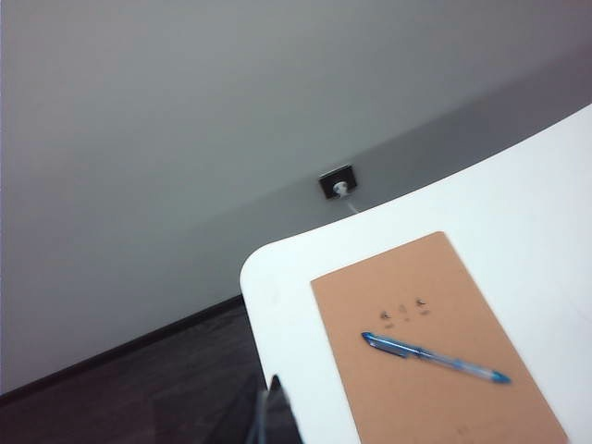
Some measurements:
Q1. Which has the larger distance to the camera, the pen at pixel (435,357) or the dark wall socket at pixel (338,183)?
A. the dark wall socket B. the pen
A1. A.

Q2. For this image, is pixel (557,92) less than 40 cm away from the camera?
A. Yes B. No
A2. B.

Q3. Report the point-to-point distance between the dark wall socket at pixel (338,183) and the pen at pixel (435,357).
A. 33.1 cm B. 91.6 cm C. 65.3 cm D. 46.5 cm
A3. C.

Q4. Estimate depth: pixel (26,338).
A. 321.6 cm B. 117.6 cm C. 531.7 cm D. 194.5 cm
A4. B.

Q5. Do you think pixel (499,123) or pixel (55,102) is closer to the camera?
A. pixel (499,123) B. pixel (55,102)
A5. B.

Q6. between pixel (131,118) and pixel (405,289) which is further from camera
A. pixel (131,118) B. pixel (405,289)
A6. A.

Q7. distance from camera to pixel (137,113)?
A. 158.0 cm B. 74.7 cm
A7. B.

